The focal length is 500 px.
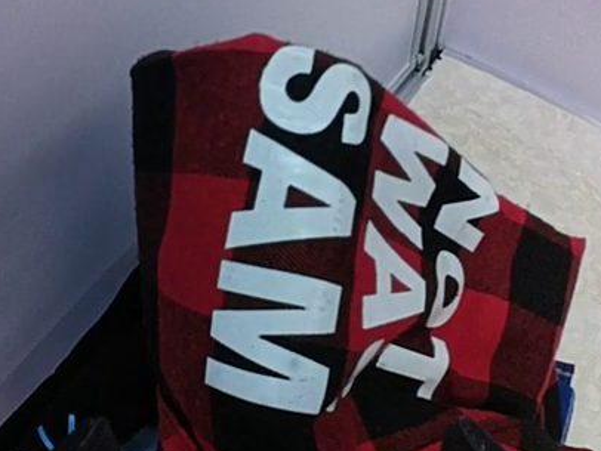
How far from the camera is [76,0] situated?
7.83 inches

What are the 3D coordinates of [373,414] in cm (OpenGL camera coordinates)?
(2.6, -6.6, -16.6)

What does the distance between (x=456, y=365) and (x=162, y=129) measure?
15.0 centimetres

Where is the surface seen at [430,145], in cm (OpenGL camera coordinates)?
(4.7, 2.8, -17.6)

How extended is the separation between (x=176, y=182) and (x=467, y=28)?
587mm

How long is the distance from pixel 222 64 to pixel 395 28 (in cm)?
48.2

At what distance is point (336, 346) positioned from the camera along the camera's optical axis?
0.132m

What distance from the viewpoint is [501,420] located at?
170 mm

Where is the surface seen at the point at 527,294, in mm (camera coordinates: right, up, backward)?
(106, -34, -219)

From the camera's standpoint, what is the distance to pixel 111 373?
8.80 inches

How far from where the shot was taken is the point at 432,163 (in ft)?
0.585

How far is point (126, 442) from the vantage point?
0.208 m

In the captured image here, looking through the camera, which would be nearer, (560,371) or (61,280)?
(61,280)

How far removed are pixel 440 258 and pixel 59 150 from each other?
0.636ft

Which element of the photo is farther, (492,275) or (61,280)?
(61,280)

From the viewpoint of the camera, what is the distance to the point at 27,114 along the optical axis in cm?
21.0

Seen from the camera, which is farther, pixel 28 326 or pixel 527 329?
pixel 28 326

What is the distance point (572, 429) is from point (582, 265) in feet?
0.545

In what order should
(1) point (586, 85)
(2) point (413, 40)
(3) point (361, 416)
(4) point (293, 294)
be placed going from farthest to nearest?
(2) point (413, 40), (1) point (586, 85), (3) point (361, 416), (4) point (293, 294)

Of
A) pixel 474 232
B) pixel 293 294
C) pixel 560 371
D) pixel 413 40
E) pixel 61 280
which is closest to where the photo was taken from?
pixel 293 294

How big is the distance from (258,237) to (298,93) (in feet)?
0.138

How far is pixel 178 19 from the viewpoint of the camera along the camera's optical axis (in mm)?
266

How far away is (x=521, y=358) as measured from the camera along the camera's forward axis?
8.41 inches
